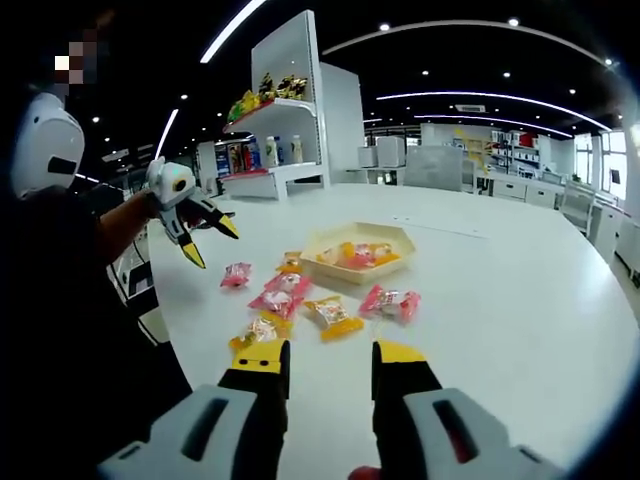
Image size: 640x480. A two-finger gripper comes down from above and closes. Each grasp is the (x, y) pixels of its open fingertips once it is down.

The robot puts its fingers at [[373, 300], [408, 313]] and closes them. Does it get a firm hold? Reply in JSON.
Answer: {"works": false, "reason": "too_narrow"}

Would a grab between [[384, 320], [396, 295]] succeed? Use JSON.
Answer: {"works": true}

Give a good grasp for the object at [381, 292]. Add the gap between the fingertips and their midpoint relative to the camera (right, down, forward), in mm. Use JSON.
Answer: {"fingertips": [[360, 299], [422, 311]], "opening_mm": 84, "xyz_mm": [79, 83, 254]}

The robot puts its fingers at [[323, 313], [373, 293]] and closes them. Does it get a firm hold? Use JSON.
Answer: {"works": false, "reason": "finger_hits_object"}

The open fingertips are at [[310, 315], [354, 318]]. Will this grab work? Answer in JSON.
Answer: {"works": false, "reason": "too_narrow"}

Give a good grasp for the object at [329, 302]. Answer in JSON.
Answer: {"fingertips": [[311, 324], [351, 309]]}

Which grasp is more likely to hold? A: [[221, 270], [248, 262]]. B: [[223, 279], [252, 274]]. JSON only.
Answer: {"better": "B", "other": "misses"}

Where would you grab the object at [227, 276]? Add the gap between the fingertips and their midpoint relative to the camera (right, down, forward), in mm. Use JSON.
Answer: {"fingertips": [[220, 278], [257, 271]], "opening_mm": 75, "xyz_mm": [-167, 63, 360]}

